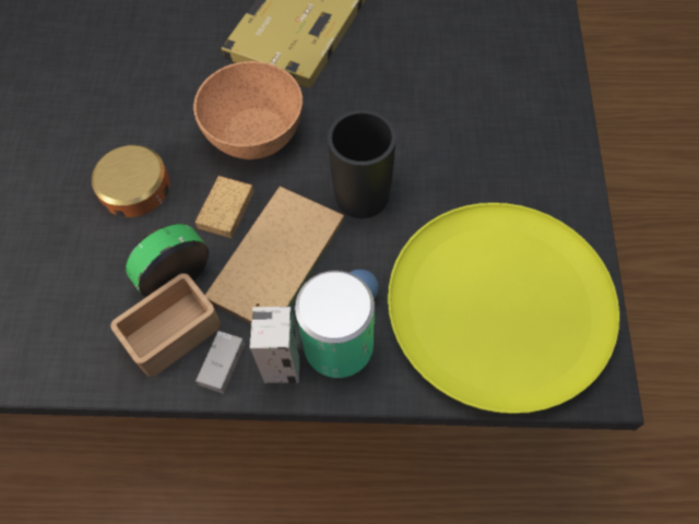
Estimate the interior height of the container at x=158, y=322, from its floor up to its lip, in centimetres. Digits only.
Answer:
3.8
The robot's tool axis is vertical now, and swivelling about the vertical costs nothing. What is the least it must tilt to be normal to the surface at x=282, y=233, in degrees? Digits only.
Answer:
0
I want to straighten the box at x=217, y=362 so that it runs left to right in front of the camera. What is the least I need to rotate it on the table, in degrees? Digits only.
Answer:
71
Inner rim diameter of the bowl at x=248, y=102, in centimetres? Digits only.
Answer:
12.3
